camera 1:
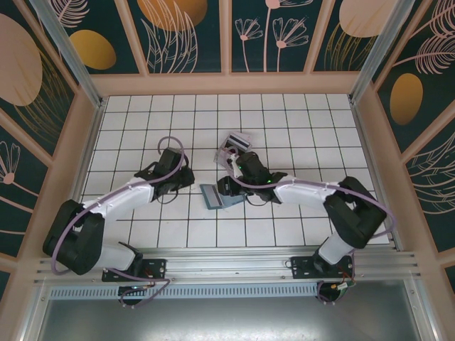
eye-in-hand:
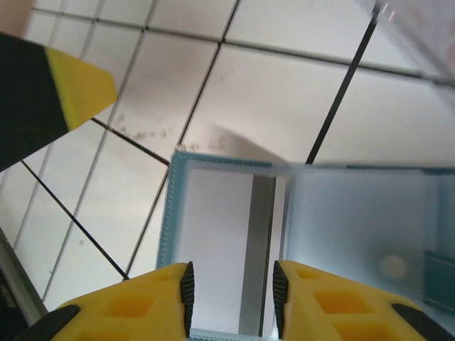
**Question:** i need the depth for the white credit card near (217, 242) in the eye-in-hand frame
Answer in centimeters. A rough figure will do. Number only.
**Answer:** 15

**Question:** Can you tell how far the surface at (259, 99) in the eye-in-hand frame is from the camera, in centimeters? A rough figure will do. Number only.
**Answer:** 18

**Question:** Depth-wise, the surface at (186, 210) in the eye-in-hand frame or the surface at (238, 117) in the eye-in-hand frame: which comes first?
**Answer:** surface at (186, 210) in the eye-in-hand frame

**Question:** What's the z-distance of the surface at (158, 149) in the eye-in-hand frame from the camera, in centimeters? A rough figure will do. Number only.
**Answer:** 23

